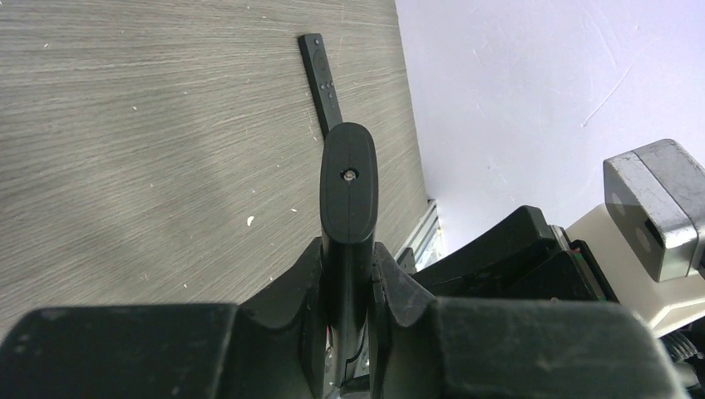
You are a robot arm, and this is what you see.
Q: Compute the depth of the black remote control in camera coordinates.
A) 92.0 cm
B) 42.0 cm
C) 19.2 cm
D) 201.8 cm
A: B
